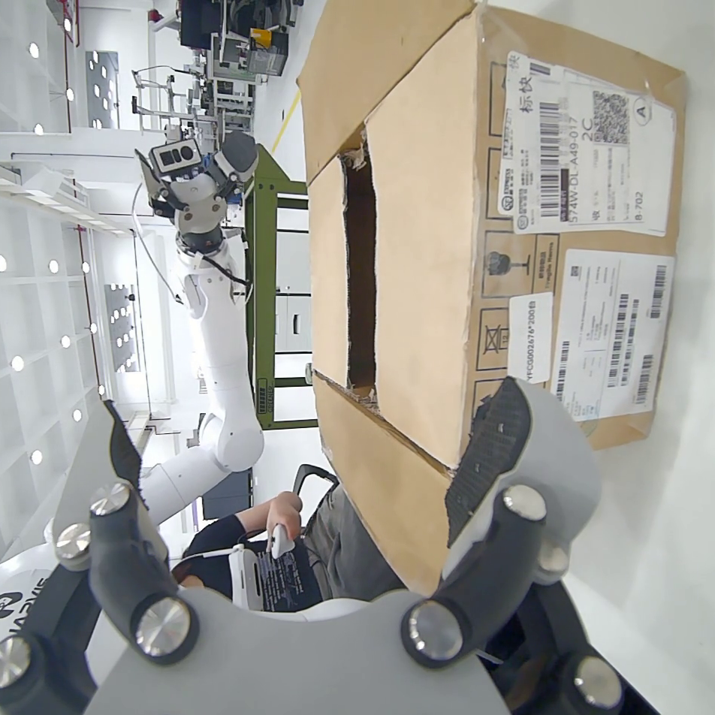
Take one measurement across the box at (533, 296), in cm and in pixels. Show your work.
Actual span: about 31.8 cm
Opposite edges: (312, 296), (669, 296)
Span in the image = 669 - 312 = 357 px
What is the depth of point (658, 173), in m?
0.19
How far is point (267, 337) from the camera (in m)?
0.94
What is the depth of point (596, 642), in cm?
27.5
